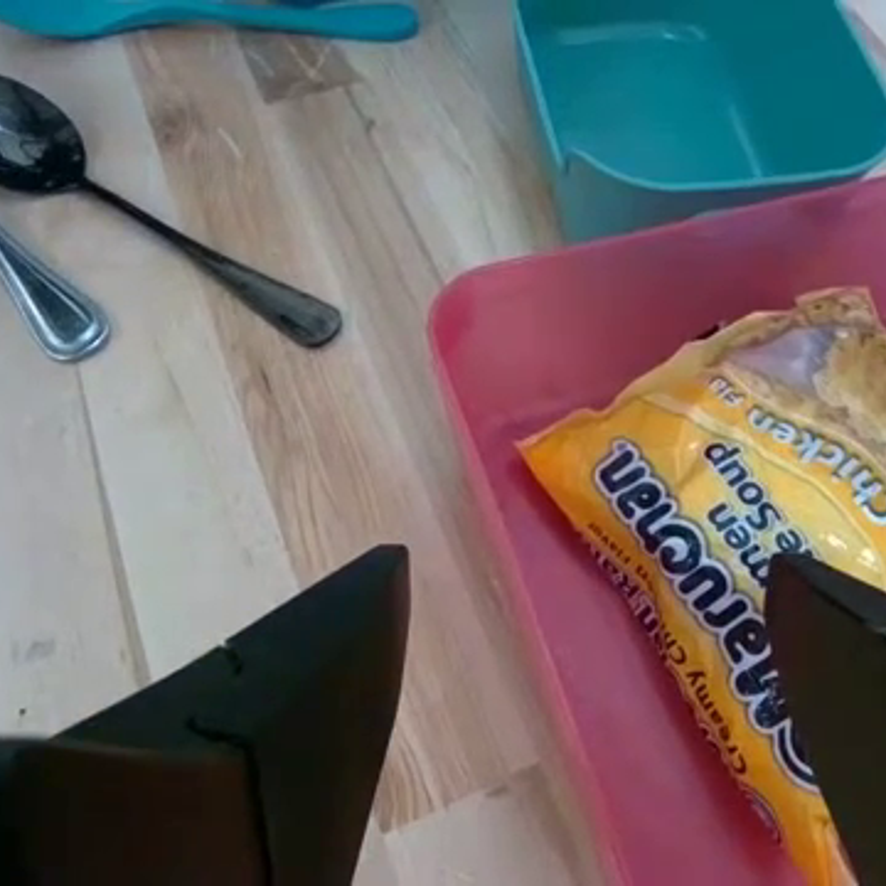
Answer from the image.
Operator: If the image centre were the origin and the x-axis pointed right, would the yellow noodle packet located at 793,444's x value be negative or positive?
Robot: positive
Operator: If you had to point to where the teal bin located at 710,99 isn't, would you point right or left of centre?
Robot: left
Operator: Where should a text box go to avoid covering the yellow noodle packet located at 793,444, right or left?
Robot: left
